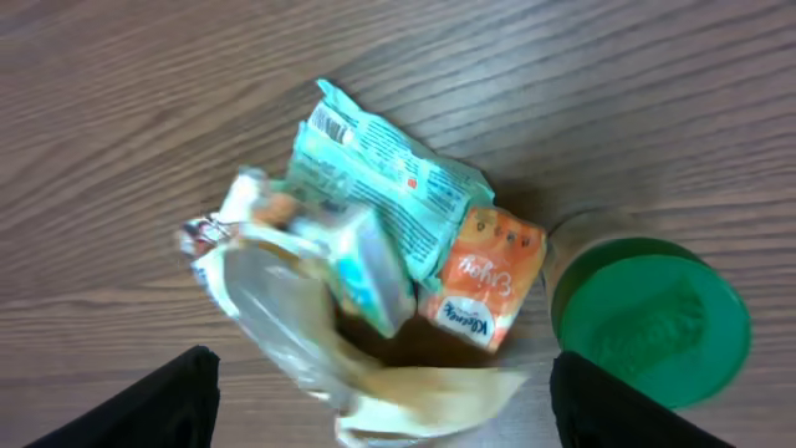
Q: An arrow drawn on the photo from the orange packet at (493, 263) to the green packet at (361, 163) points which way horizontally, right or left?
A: left
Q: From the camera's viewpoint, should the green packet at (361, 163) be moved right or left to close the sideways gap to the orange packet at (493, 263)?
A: right
